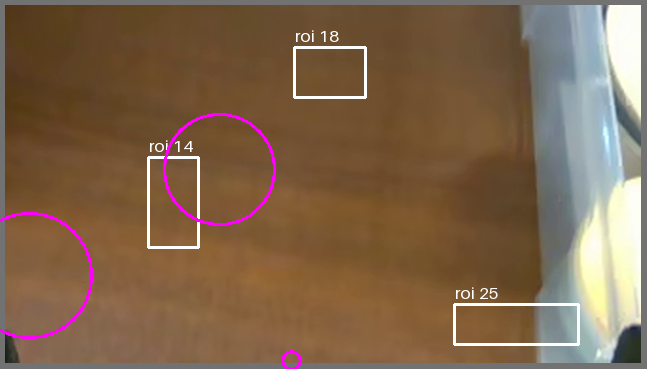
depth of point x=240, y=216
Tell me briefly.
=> The distance from the camera to point x=240, y=216 is 394 millimetres.
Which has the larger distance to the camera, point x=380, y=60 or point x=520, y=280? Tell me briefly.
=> In this photo, of point x=380, y=60 and point x=520, y=280, the more distant one is point x=380, y=60.
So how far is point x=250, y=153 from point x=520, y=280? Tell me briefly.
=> Point x=250, y=153 and point x=520, y=280 sit about 192 millimetres from each other.
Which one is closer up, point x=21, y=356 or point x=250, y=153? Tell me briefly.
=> Comparing point x=21, y=356 with point x=250, y=153, the nearer to the camera is point x=21, y=356.
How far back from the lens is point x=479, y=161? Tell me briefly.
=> Measured from the camera, point x=479, y=161 is 421 millimetres away.
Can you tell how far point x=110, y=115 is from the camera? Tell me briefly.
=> Looking through the camera, point x=110, y=115 is about 424 millimetres away.
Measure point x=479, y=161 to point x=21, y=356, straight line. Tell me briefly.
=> Taking depth into account, point x=479, y=161 and point x=21, y=356 are 306 millimetres apart.
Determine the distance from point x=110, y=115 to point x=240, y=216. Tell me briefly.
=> Point x=110, y=115 and point x=240, y=216 are 120 millimetres apart.
